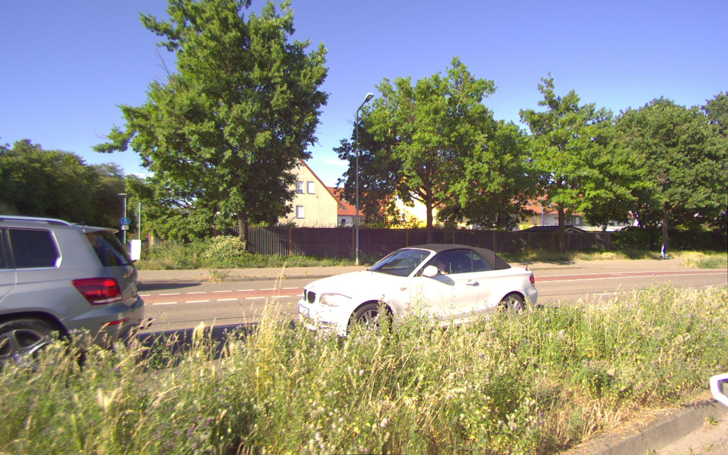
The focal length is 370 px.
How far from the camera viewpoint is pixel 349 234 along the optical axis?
912 inches

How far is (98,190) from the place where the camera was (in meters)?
45.3

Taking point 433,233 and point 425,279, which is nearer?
point 425,279

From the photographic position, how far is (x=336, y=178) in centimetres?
2352

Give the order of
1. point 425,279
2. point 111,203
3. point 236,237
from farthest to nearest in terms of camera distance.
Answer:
point 111,203 > point 236,237 > point 425,279

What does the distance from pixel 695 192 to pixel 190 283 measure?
118 feet

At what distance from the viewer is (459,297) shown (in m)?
5.84

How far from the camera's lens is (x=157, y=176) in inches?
748

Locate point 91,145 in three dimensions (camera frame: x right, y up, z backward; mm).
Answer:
(-12818, 3800, -17404)

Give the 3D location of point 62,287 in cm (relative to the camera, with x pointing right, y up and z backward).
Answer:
(-303, -55, -372)

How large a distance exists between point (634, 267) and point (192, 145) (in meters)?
23.8

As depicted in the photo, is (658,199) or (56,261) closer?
(56,261)

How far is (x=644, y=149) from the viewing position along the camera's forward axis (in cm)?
3038

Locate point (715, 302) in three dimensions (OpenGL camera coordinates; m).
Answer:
(5.46, -1.09, -5.85)

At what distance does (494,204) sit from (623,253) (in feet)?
43.2

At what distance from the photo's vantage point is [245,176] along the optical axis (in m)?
17.4

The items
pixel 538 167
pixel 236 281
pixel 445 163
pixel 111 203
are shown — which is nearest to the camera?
pixel 236 281

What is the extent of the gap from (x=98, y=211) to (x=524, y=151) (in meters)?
47.8

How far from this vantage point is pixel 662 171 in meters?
30.8

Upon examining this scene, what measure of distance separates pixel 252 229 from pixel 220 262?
3.11 meters

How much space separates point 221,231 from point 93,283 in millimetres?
16555

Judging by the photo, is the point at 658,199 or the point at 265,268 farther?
the point at 658,199

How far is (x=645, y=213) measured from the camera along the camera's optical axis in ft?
121
